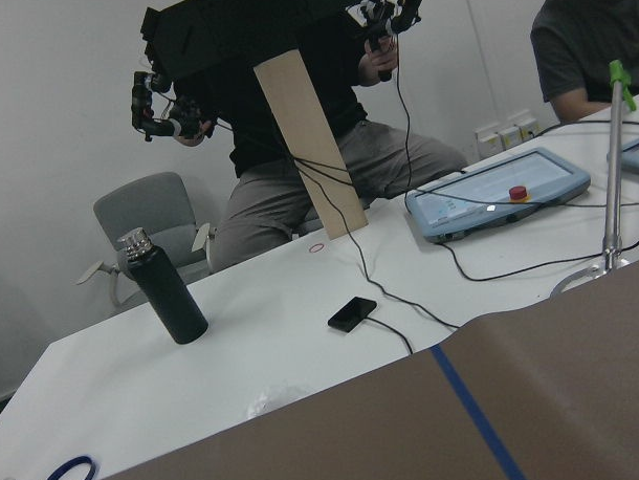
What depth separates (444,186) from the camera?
40.56 inches

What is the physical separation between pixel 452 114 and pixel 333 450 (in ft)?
7.203

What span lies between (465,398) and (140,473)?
0.323 meters

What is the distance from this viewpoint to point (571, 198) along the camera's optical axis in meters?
0.833

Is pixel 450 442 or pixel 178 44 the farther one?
pixel 178 44

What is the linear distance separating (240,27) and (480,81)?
1723mm

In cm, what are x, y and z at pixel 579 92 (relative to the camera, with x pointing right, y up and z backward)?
(72.5, 41.0, -135.3)

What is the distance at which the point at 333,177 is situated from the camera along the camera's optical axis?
1.031 meters

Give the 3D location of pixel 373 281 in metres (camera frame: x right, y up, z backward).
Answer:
(0.095, -0.073, -0.856)

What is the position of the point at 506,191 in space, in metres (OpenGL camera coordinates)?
(0.344, 0.090, -0.896)

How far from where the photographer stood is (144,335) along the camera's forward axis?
3.341 feet

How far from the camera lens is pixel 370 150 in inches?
50.05

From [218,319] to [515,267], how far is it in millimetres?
556

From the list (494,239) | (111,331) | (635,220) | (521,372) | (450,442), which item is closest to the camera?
(450,442)

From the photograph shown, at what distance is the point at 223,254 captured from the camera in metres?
1.252

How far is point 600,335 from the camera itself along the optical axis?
1.331 ft

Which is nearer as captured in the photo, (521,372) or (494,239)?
(521,372)

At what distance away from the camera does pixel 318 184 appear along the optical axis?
1030mm

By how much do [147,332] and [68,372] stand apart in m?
0.175

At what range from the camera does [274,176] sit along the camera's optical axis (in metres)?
1.333

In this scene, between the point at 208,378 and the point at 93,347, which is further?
the point at 93,347

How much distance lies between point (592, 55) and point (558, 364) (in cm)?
125.2

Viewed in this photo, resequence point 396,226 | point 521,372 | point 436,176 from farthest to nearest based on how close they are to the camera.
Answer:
point 436,176 > point 396,226 > point 521,372
